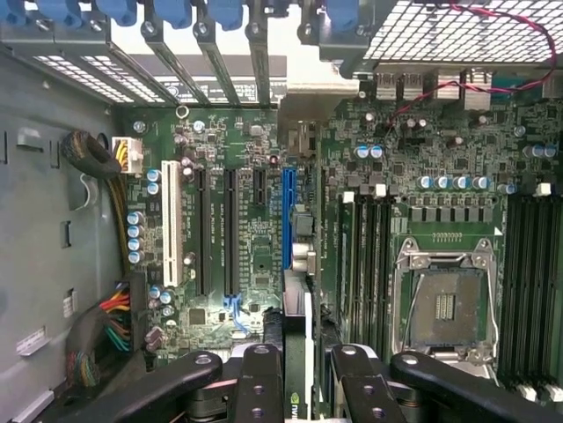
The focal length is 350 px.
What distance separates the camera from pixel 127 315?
0.750ft

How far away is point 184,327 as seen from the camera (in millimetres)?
253

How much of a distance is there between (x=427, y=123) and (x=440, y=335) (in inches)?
6.09

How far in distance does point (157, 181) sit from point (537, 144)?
0.885 feet

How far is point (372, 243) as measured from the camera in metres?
0.25

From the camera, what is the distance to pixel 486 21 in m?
0.15

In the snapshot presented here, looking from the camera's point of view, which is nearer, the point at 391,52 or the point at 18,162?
the point at 18,162

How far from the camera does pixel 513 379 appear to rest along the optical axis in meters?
0.26

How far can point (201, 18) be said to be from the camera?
0.13m

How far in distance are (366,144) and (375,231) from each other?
0.204ft

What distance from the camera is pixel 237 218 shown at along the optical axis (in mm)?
247

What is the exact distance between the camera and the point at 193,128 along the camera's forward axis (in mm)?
242

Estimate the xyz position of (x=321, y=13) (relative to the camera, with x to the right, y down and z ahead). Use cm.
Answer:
(1.6, -7.8, 13.3)

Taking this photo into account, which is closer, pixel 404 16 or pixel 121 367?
pixel 404 16

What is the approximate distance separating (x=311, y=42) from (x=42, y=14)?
0.10 m

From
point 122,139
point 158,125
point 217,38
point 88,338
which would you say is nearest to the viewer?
point 217,38

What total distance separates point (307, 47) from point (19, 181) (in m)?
0.14

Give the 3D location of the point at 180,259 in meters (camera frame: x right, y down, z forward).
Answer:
(-0.070, 0.031, 0.243)

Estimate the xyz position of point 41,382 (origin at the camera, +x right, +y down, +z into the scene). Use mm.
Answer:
(-116, 81, 167)

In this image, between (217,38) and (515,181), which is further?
(515,181)

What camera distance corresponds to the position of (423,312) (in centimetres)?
25.4

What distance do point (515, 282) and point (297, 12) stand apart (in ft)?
0.79

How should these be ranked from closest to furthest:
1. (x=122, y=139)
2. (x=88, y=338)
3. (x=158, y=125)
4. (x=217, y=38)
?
(x=217, y=38), (x=88, y=338), (x=122, y=139), (x=158, y=125)
